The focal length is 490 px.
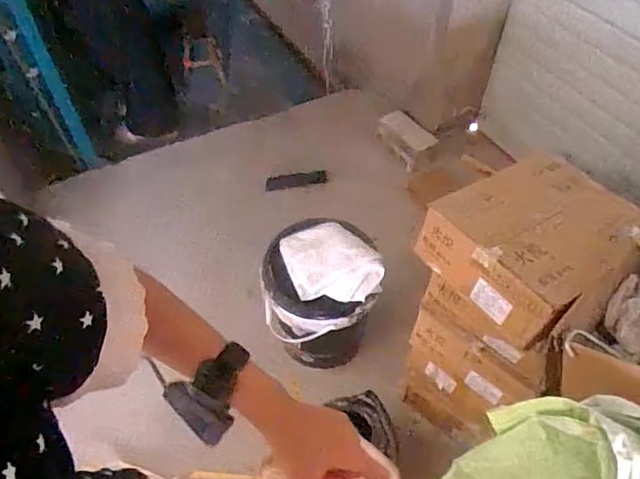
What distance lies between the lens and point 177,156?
2225 millimetres

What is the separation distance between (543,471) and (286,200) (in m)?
1.625

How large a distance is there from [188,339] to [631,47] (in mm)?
1587

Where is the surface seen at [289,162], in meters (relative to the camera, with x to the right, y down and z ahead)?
(-0.135, -0.336, 2.154)

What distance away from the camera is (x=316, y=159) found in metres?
2.129

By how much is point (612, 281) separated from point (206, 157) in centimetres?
174.6

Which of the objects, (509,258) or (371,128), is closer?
(509,258)

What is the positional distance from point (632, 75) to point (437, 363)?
1096 mm

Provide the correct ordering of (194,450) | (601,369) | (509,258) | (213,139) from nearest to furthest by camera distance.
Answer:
(601,369) < (509,258) < (194,450) < (213,139)

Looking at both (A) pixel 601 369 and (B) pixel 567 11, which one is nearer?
(A) pixel 601 369

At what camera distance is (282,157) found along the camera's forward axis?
217.4 cm

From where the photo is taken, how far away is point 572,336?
2.514 feet

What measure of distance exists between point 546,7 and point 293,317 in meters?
1.269

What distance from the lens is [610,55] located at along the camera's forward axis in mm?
1515

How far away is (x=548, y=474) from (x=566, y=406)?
4.69 inches

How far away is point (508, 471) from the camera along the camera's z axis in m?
0.725

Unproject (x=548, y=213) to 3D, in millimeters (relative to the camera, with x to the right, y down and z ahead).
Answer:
(464, -54, 1003)

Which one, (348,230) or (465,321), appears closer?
(465,321)

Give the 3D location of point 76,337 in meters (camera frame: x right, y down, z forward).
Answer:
(-0.156, 0.063, 0.315)

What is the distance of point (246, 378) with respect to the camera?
461 mm

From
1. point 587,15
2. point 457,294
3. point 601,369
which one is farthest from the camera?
point 587,15

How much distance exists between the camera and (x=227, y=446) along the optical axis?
1.353 metres

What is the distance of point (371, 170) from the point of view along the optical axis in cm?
201.1
